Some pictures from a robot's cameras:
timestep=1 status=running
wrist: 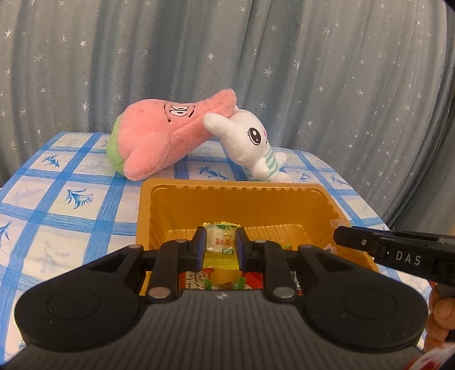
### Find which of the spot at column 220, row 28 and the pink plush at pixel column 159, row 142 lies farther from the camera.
The spot at column 220, row 28.

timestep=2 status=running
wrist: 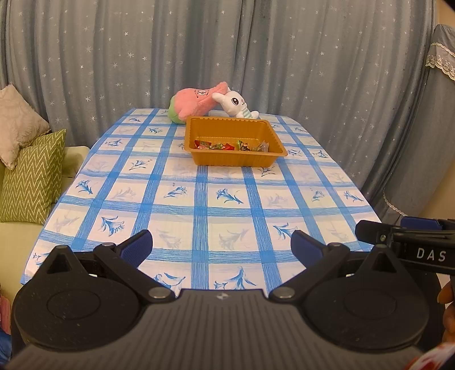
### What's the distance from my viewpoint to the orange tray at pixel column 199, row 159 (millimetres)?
544 millimeters.

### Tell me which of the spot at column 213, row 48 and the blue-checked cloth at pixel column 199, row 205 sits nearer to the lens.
The blue-checked cloth at pixel column 199, row 205.

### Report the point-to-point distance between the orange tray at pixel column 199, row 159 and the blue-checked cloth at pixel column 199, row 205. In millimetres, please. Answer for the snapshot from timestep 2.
146 millimeters.

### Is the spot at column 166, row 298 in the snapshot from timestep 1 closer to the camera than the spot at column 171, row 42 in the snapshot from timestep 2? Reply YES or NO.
YES.

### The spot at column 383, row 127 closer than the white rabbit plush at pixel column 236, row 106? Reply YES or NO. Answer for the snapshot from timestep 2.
NO.

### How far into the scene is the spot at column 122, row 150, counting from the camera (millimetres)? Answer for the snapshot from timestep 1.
299 millimeters.

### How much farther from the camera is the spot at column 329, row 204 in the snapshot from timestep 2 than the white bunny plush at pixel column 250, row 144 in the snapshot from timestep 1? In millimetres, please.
155 millimeters.

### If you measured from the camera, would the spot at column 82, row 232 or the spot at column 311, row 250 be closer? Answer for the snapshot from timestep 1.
The spot at column 311, row 250.

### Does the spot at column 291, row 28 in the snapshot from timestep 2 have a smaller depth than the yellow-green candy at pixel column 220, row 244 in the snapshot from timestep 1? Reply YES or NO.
NO.

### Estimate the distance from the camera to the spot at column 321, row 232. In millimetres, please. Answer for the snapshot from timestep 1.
286 millimeters.

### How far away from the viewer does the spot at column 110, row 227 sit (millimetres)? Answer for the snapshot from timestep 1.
254 millimeters.

